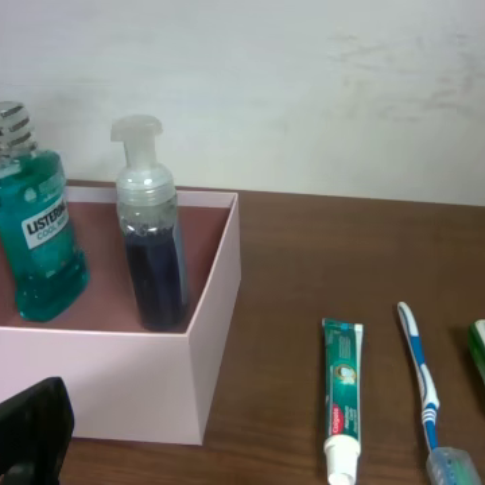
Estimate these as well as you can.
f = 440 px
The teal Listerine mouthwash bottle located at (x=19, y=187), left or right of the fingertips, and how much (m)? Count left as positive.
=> 0.193
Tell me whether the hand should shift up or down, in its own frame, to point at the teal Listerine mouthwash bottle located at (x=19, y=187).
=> down
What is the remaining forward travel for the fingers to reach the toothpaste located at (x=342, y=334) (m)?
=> 0.215
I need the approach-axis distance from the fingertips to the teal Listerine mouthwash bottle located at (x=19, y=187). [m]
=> 0.233
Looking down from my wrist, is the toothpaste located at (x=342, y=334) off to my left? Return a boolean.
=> false
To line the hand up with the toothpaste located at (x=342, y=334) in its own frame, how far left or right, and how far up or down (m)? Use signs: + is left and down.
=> [-0.048, 0.142]
